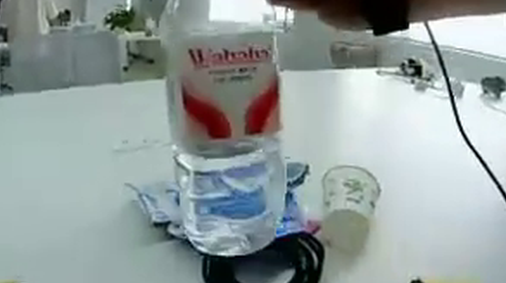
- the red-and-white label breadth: 5 centimetres.
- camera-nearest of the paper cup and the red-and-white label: The red-and-white label.
